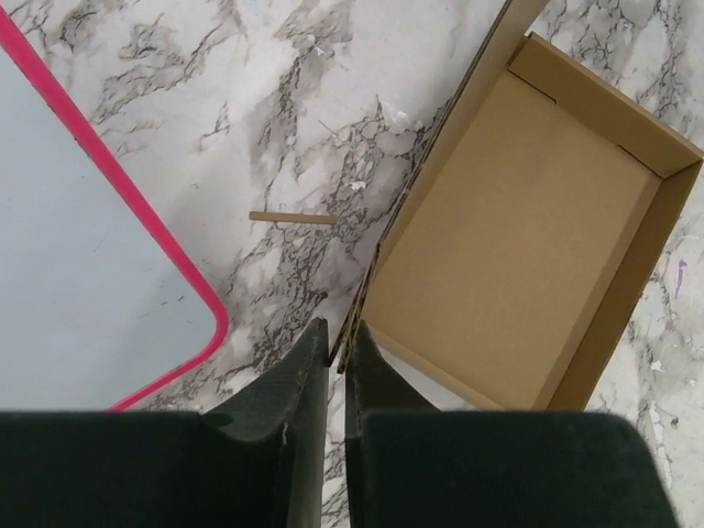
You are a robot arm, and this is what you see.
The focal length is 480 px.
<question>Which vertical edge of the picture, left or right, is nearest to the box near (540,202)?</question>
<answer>Right.</answer>
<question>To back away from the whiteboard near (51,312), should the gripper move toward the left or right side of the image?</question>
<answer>Right.</answer>
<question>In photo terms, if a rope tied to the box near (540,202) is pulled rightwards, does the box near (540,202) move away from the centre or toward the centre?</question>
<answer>Away from the centre.</answer>
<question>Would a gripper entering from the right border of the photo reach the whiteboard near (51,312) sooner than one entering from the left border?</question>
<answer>No.</answer>
